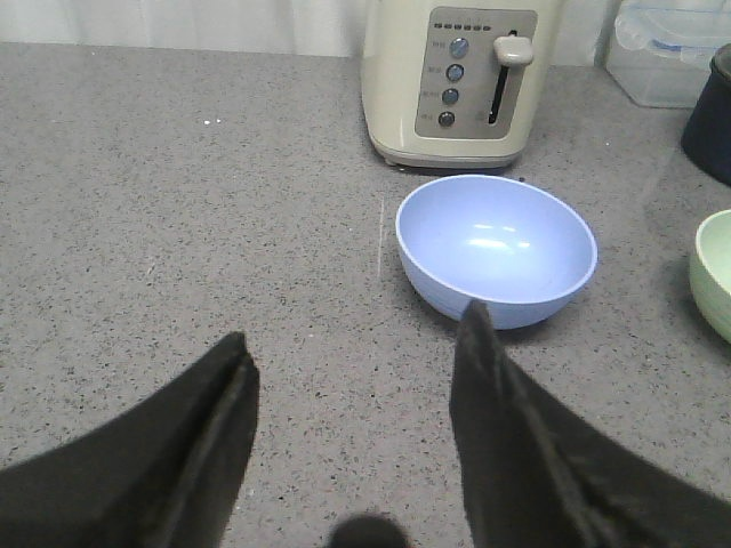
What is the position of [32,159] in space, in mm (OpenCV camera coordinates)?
(-300, -80, 508)

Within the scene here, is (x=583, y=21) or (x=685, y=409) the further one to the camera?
(x=583, y=21)

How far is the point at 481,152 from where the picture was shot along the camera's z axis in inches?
19.74

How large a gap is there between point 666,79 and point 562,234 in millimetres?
346

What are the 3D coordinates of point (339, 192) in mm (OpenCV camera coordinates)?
(-24, -50, 497)

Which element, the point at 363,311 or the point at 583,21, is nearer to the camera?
the point at 363,311

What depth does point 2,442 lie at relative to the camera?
306 mm

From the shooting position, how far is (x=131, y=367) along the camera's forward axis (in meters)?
0.347

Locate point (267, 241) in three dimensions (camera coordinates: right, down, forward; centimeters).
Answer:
(-7.8, -0.6, 44.1)

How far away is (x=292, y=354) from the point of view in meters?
0.360

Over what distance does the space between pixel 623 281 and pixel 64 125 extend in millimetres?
529

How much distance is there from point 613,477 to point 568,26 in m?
0.734

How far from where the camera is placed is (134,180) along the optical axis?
49.1cm

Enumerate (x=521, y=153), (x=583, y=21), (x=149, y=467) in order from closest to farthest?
1. (x=149, y=467)
2. (x=521, y=153)
3. (x=583, y=21)

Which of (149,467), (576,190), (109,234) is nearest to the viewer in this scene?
(149,467)

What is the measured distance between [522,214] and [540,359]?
11.5 cm

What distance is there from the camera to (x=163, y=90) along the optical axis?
2.033 ft

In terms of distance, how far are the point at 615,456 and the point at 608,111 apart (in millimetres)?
645

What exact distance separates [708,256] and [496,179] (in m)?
0.161

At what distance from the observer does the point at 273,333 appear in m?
0.372

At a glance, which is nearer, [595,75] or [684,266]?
[684,266]

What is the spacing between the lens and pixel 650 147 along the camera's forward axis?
58.6 cm

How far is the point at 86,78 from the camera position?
63.3 cm
